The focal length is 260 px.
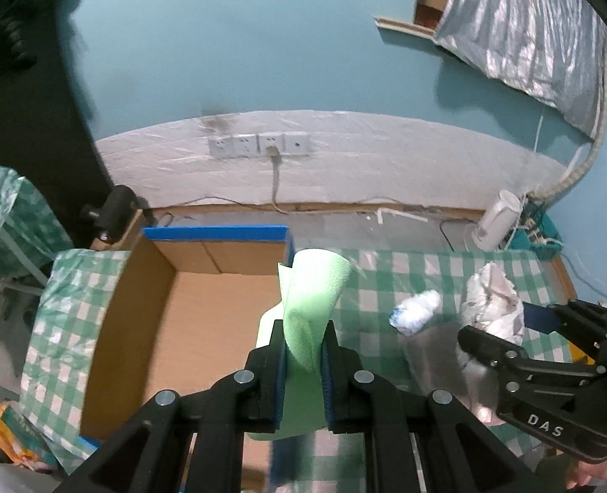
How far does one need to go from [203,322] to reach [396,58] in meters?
0.795

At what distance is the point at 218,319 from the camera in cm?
35.1

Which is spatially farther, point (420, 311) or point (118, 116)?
point (118, 116)

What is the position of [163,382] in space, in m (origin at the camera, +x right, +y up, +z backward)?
(-0.200, -0.190, -0.290)

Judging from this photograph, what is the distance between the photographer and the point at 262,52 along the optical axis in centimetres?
55.6

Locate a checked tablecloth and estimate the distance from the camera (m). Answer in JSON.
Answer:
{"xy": [450, 272], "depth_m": 0.404}

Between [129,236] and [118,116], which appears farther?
[129,236]

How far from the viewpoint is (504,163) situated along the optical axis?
2.579ft

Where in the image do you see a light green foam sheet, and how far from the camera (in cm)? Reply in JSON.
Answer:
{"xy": [314, 296], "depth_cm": 10.1}

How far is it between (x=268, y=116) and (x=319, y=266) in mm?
747

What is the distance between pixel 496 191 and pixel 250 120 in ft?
3.454

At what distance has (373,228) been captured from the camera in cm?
97.3

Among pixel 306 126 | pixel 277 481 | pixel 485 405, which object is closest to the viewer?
pixel 485 405

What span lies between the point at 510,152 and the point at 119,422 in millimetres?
1350

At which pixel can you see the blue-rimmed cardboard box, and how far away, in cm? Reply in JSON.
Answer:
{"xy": [214, 234], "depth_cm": 31.5}

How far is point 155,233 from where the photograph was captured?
0.322 meters

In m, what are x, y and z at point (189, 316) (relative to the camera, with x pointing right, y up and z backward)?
(-0.173, -0.104, -0.354)

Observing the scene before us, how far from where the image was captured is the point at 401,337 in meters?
0.347

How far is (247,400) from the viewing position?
0.068 m

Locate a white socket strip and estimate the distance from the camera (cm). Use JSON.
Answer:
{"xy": [258, 146], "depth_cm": 80.4}

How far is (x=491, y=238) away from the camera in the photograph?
850 millimetres
